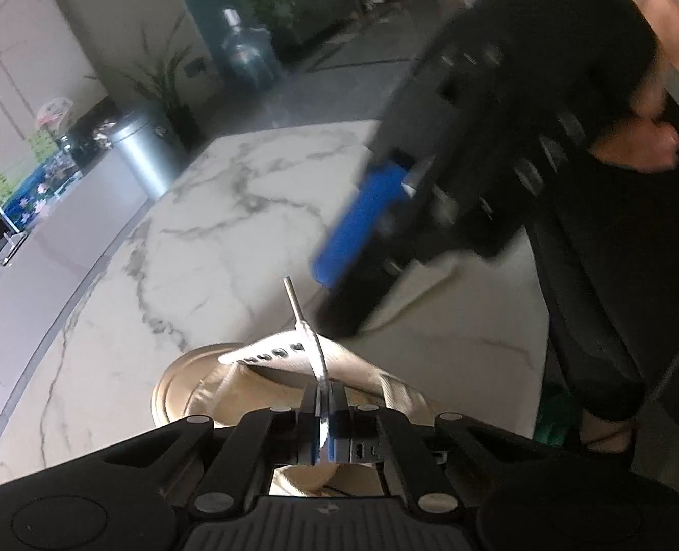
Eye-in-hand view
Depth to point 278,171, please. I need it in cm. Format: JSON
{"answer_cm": 50.6}
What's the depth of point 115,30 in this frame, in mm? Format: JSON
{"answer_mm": 1337}
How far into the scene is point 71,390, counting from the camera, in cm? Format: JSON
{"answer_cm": 34.7}
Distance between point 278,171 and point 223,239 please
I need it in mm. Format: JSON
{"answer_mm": 132}
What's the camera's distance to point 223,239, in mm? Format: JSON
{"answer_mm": 438}
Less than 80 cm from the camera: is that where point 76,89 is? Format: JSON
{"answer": false}
